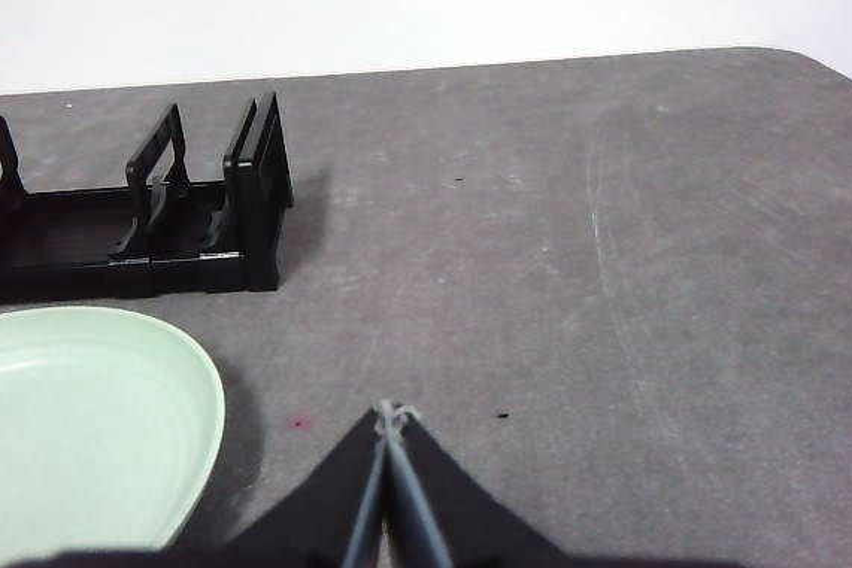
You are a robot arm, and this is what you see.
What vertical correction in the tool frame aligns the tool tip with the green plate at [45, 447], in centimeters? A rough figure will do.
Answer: down: 9 cm
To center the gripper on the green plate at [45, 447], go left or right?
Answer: left
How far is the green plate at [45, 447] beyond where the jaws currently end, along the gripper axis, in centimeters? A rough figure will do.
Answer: around 13 cm
